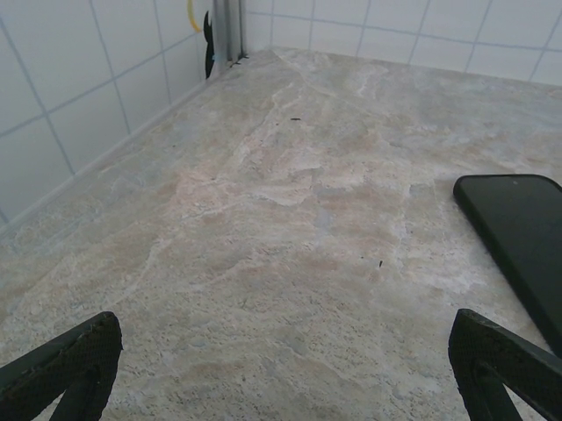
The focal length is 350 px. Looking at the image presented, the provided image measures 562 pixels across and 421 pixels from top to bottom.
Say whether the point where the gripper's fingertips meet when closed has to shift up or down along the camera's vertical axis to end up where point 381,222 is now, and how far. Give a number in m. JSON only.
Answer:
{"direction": "up", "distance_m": 0.026}

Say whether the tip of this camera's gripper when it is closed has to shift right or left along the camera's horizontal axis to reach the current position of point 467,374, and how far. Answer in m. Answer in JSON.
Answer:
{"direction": "right", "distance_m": 0.046}

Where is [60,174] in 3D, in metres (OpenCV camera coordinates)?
(-0.198, -0.034, 0.306)

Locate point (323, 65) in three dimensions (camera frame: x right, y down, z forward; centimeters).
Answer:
(5.7, -19.4, 45.3)

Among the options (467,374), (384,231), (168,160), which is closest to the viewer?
(467,374)

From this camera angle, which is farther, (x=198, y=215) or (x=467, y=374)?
(x=198, y=215)

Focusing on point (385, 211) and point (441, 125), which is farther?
point (441, 125)

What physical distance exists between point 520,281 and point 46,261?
10.42 inches

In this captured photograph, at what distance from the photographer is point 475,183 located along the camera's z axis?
9.58 inches

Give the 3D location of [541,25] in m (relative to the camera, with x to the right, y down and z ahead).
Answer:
(0.311, -0.222, 0.406)

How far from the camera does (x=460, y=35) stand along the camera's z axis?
437 mm

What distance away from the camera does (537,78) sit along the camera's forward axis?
1.433 ft

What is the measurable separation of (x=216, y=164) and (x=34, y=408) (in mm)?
220

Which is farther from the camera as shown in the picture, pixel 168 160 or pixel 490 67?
pixel 490 67

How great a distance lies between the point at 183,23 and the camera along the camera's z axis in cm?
42.7

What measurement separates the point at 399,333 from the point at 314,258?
0.061m

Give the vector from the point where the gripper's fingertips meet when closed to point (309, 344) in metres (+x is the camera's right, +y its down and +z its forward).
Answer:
(0.013, 0.029, 0.066)

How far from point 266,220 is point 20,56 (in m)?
0.224

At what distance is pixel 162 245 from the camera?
207 mm

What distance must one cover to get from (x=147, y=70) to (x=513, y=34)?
44.2 cm

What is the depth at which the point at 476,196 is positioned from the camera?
0.761 ft

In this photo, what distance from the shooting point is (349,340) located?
164mm

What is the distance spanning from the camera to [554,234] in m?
0.210

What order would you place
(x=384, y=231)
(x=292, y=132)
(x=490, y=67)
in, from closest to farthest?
1. (x=384, y=231)
2. (x=292, y=132)
3. (x=490, y=67)

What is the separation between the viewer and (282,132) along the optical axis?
0.312 metres

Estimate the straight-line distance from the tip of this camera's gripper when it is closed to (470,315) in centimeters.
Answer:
4.8

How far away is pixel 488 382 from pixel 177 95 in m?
0.455
